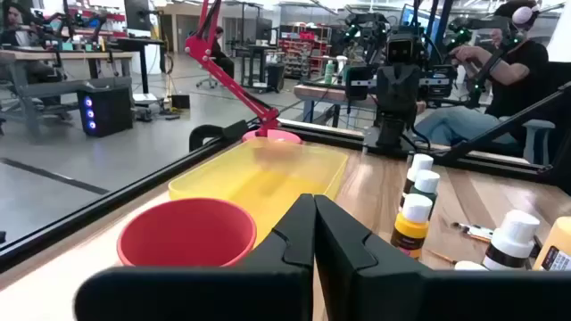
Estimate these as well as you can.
[request] Knock the red cup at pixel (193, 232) into the bottle at pixel (411, 223): which way does the bottle at pixel (411, 223) go on camera, left or right?
(1) right (2) left
[reply] (1) right
[request] If the camera were centred on the bottle at pixel (411, 223) and should pan to centre the red cup, which pan direction would be an error, left or right?
(1) right (2) left
[reply] (1) right
